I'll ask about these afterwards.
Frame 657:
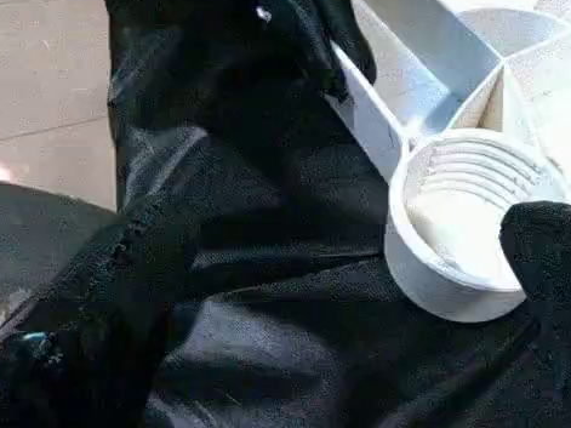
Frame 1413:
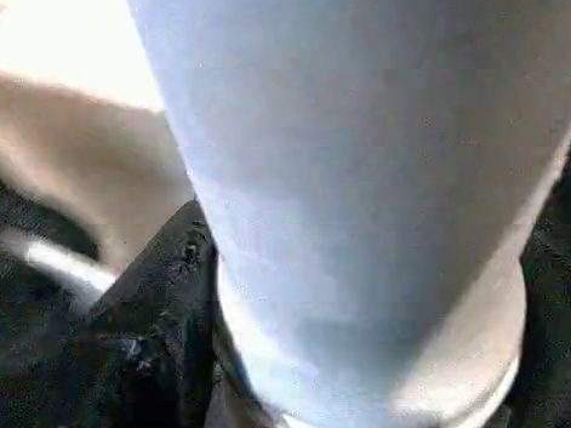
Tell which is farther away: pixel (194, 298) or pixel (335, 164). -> pixel (194, 298)
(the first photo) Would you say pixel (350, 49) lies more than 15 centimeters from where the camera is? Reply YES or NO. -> YES
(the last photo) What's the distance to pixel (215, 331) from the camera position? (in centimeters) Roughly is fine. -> 8
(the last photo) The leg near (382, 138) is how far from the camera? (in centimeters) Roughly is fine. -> 4
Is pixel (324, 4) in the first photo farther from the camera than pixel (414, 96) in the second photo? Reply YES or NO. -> YES
